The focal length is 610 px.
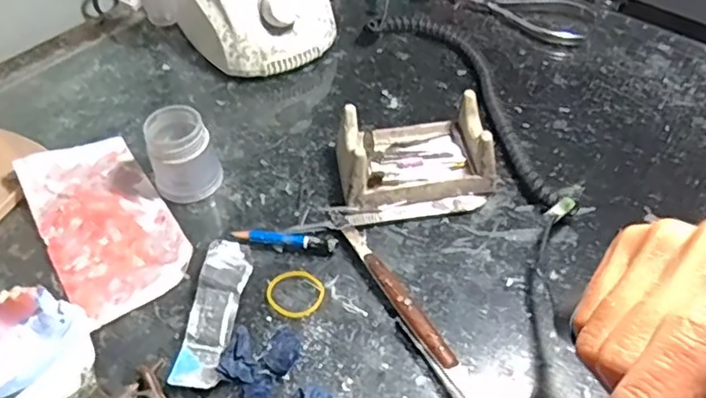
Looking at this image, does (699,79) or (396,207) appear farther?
(699,79)

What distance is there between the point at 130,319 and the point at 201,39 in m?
0.244

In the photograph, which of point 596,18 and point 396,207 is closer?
point 396,207

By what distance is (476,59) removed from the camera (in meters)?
0.488

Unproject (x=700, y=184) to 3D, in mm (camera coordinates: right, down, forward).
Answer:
(230, -9, 407)

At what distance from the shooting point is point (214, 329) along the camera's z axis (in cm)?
34.1

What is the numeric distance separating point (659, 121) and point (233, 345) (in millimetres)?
338

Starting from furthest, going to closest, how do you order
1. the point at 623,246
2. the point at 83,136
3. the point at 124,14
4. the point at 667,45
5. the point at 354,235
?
1. the point at 124,14
2. the point at 667,45
3. the point at 83,136
4. the point at 354,235
5. the point at 623,246

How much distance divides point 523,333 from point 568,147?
0.157 m

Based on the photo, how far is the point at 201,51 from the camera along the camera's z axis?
0.505m

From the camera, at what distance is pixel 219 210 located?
0.405 meters

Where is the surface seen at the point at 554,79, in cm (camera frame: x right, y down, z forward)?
(15.9, -9.4, 48.4)

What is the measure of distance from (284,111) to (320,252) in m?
0.141

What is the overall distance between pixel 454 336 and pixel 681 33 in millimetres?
358

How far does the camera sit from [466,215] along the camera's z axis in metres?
0.395

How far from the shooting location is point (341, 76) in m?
0.495

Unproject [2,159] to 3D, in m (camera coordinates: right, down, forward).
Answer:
(-0.234, -0.027, 0.411)

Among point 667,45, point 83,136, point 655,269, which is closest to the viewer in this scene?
point 655,269

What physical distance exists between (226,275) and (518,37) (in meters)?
0.327

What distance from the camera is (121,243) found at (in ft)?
1.262

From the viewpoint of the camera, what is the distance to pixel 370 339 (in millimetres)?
338

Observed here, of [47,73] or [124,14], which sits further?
[124,14]

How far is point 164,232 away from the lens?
0.389m
